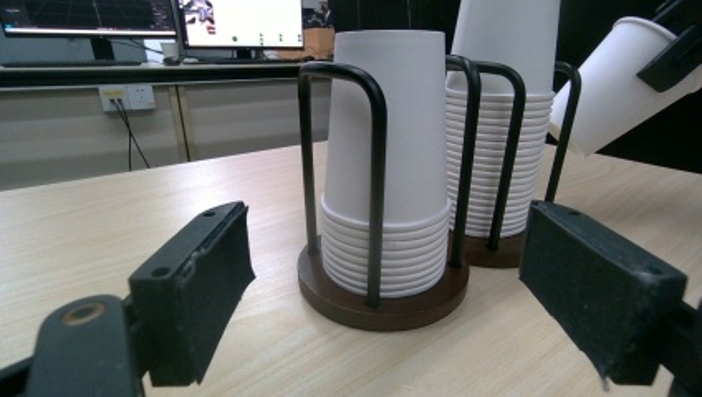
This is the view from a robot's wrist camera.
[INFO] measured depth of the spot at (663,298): 5.9 centimeters
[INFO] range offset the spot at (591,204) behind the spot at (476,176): 9.7 centimeters
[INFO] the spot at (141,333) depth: 6.3 centimeters
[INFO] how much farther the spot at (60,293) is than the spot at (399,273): 2.9 centimeters
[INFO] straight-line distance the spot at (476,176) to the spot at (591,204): 17.5 centimeters
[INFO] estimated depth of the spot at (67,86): 125.2 centimeters
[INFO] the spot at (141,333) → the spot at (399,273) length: 14.4 centimeters
